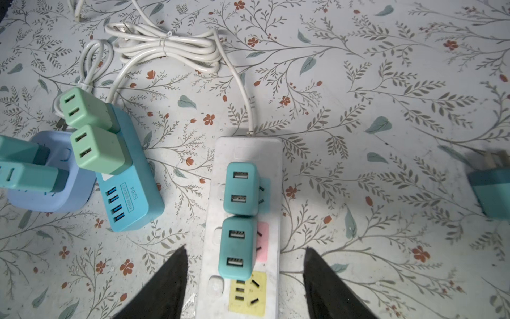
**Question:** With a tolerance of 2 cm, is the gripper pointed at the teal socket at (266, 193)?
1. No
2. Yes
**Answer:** 1

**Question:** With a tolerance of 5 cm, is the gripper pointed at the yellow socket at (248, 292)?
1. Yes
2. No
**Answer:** 2

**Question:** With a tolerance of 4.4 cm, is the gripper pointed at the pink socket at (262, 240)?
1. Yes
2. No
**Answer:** 2

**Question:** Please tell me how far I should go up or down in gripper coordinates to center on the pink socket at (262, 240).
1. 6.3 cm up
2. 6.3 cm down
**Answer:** 2

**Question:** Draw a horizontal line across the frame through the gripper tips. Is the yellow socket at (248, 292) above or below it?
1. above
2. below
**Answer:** 2

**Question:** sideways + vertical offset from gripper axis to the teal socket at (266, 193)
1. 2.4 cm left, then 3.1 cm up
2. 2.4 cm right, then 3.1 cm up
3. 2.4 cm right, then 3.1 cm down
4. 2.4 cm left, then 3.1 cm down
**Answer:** 3

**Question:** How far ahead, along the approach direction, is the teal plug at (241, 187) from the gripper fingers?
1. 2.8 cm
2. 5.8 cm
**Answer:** 2

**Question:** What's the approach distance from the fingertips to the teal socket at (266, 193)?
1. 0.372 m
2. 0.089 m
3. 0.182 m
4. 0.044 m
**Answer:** 2

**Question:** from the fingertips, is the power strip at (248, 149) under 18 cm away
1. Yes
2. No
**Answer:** 1

